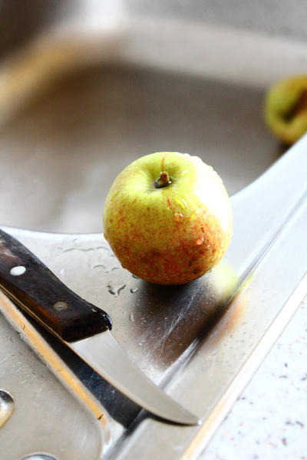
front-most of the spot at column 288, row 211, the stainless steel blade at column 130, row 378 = the stainless steel blade at column 130, row 378
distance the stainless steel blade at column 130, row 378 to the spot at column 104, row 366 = 1.5 cm
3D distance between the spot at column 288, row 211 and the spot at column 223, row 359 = 12.9 cm
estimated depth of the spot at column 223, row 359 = 45.4 cm
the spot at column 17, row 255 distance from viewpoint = 50.9 cm
